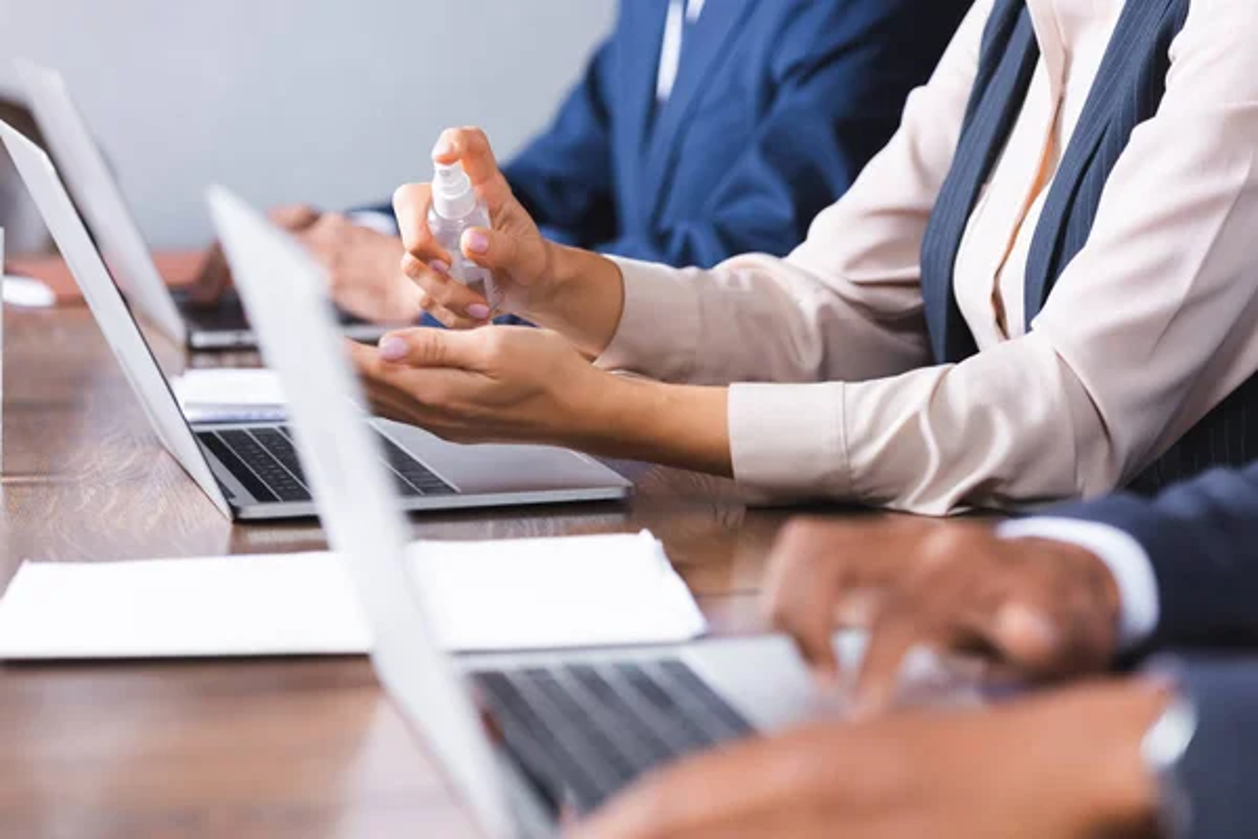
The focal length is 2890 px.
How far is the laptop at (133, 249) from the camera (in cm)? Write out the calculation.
Edge pixels: (21, 60), (373, 340)
Real size ≈ 36.1 cm
Size in the image = √((373 − 21)² + (340 − 60)²) = 450 px
Distance from the camera = focal length × real size ÷ size in the image = 2890 × 36.1 ÷ 450 = 231.8 cm
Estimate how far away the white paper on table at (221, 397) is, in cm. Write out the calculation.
Edge pixels: (174, 394), (282, 392)
Real size ≈ 7.2 cm
Size in the image = √((282 − 174)² + (394 − 392)²) = 108 px
Distance from the camera = focal length × real size ÷ size in the image = 2890 × 7.2 ÷ 108 = 192.7 cm
